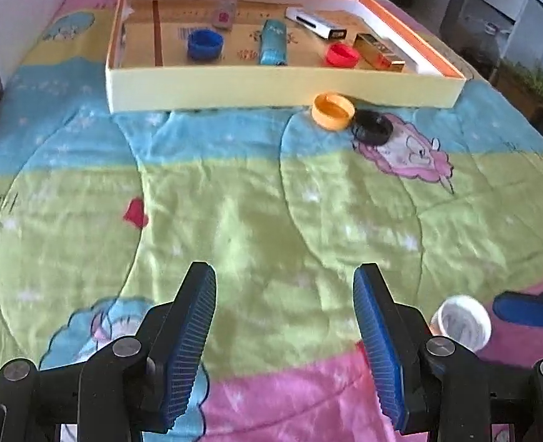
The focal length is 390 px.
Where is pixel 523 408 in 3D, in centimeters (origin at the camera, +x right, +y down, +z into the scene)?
(5.4, 4.4, 6.4)

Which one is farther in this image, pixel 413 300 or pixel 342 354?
pixel 413 300

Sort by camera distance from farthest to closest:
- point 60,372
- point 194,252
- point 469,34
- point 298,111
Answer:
point 469,34 → point 298,111 → point 194,252 → point 60,372

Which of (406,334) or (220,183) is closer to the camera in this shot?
(406,334)

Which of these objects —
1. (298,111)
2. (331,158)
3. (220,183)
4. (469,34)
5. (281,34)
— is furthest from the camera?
(469,34)

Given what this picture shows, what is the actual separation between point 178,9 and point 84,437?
1.355 ft

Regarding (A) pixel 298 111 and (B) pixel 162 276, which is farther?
(A) pixel 298 111

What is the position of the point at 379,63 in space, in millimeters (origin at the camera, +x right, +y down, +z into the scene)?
(104, -149, 338)

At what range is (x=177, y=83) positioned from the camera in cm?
23.4

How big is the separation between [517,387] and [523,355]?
5.24 inches

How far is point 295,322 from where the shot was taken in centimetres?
16.9

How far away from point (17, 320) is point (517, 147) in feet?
1.31

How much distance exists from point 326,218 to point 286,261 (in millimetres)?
38

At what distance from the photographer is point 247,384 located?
14.7 centimetres

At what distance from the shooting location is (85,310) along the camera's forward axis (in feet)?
0.50

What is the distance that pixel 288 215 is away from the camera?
209 mm

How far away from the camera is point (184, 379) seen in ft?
0.28

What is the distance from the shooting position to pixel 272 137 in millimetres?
250

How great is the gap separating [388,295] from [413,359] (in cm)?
2.6

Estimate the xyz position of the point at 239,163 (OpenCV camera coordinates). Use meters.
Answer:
(-0.019, -0.034, 0.228)

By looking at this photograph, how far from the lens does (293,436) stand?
0.441 feet

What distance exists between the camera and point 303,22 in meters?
0.37

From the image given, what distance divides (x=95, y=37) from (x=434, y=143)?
31.2cm
